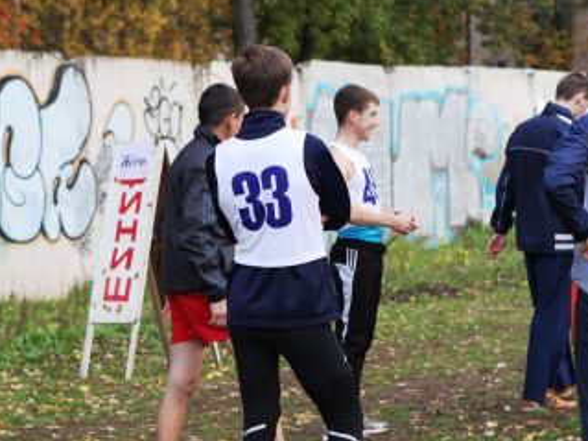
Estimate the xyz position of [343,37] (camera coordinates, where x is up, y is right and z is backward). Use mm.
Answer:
(4221, 1151, -68003)

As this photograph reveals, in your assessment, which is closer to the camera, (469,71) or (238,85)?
(238,85)

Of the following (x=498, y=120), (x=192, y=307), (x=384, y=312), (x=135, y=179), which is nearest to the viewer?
(x=192, y=307)

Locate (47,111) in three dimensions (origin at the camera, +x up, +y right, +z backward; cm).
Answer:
(110, -250, -2972)

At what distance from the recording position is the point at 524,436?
16507 millimetres

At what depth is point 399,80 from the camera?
40.3 m

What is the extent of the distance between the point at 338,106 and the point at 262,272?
442 centimetres

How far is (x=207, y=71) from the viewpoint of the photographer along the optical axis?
33.5 meters

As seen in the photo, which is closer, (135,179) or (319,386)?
(319,386)

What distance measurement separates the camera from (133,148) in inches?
891

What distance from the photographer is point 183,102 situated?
33.1 meters

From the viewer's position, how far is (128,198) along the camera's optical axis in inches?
881

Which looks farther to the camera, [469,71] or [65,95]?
[469,71]

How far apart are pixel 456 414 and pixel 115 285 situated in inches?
196

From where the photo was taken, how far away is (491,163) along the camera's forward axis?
144 ft

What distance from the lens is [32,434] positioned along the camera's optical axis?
60.0ft

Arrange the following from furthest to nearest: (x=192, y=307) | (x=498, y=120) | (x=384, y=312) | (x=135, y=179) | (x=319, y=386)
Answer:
(x=498, y=120), (x=384, y=312), (x=135, y=179), (x=192, y=307), (x=319, y=386)

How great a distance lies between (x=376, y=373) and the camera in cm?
2183

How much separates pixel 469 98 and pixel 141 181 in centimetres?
2112

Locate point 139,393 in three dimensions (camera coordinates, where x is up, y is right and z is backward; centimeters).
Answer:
(-123, -110, -2090)

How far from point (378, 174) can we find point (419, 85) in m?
2.78

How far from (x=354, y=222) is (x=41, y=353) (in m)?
11.5

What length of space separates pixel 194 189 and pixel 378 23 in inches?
2191
